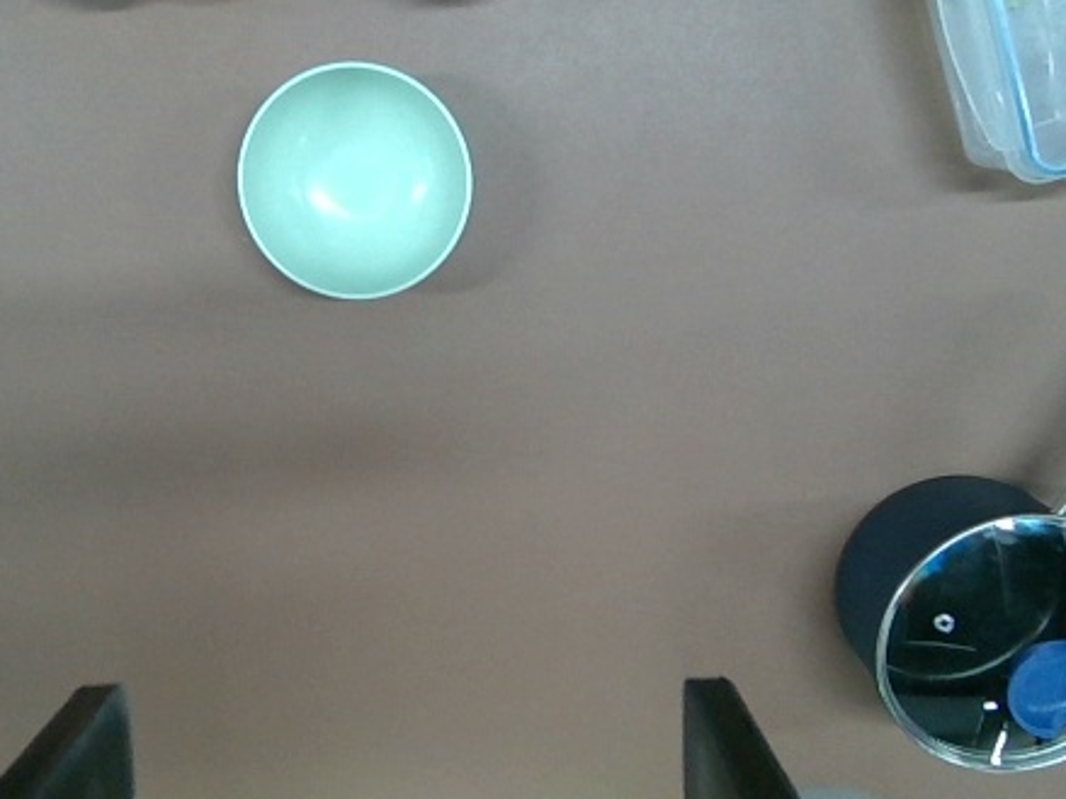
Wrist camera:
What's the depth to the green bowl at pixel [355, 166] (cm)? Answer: Roughly 59 cm from the viewpoint.
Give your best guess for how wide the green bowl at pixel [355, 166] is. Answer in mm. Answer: It's about 138 mm across.
